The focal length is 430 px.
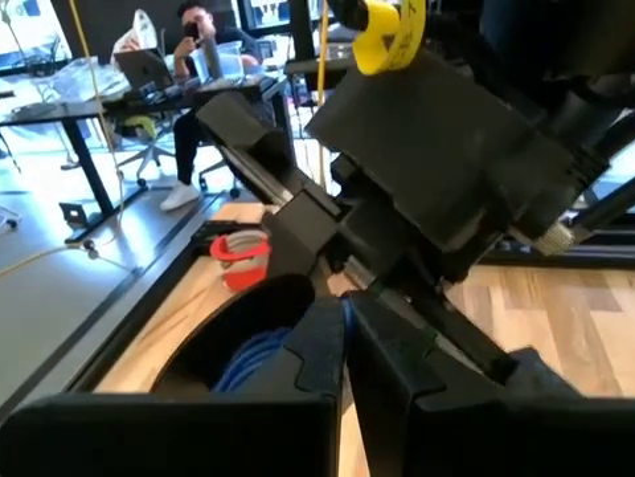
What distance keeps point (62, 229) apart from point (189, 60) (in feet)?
5.158

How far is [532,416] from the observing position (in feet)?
0.114

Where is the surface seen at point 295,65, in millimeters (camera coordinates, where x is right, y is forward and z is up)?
(-52, 998, 402)

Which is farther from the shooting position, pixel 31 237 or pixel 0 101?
pixel 31 237

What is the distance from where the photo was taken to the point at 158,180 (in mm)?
3386

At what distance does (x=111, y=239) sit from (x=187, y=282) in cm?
234.7

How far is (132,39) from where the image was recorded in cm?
306.3

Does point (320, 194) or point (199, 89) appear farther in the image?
point (199, 89)

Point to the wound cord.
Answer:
(261, 358)

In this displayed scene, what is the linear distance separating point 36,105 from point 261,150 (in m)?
2.782

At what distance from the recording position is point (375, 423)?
7.8cm

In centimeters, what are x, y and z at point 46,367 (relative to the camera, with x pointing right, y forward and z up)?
(-114.4, 173.8, -54.5)

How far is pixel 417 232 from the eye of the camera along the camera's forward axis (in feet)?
0.505

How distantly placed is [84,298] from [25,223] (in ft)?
4.625

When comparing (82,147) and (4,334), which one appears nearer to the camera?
(4,334)

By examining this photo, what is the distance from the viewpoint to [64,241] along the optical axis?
8.990 ft

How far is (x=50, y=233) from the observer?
2896mm

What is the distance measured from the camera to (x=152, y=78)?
2.220 meters
